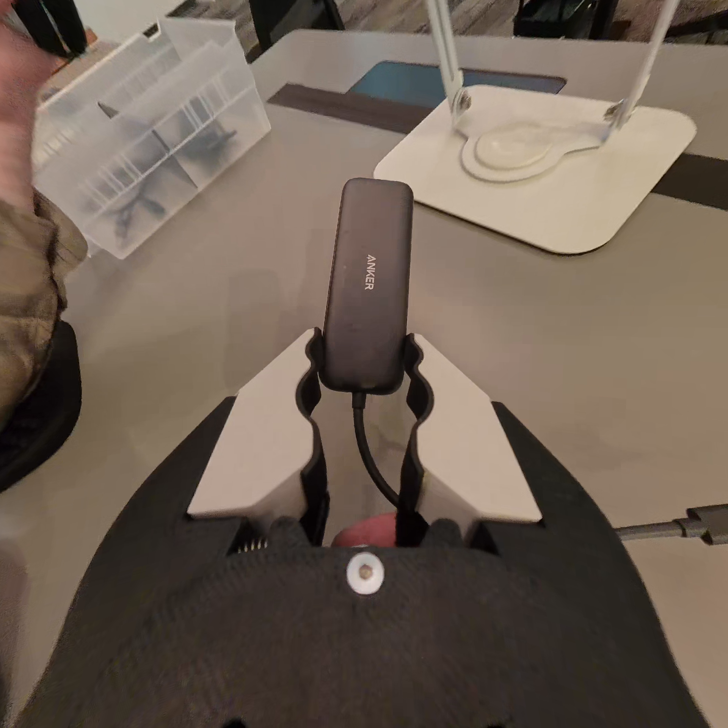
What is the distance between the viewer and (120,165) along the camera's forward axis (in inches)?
12.98

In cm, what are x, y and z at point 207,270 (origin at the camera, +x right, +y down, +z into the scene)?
(-16.9, -10.1, 33.1)

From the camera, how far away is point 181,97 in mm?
332

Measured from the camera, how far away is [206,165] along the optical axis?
0.39 m

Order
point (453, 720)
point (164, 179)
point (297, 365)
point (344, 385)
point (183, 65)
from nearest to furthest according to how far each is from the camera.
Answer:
point (453, 720) → point (297, 365) → point (344, 385) → point (183, 65) → point (164, 179)

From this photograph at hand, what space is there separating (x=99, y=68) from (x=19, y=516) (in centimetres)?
54.8

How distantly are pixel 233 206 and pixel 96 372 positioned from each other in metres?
0.24

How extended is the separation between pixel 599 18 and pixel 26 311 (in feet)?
6.83

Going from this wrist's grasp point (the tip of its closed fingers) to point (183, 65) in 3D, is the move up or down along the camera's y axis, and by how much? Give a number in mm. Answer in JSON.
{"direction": "up", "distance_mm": 295}

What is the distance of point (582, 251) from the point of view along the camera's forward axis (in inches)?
8.62

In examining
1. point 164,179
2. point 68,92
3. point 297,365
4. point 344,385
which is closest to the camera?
point 297,365

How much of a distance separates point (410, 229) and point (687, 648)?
0.23 metres

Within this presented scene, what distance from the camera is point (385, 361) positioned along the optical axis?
0.14m

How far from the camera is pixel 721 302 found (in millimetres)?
185

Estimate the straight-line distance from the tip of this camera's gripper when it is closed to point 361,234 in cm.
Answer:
5.3

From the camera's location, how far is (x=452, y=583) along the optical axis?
49 millimetres

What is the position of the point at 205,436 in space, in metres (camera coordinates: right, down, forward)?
(-0.041, 0.019, 0.079)

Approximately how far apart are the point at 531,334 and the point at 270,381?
0.601 feet

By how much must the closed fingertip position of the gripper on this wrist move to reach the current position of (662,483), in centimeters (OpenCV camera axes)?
(15.4, 7.7, 0.5)

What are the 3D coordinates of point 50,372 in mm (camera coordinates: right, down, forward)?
(-320, 9, 312)

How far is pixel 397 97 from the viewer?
37.3 centimetres

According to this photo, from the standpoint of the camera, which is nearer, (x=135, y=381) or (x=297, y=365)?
(x=297, y=365)

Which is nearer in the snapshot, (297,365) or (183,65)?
(297,365)

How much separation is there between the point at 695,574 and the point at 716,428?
74 millimetres

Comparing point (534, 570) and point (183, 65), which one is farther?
point (183, 65)

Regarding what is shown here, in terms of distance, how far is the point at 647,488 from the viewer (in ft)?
0.52

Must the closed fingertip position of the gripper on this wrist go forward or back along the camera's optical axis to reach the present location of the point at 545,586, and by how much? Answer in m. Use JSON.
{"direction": "back", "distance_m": 0.101}
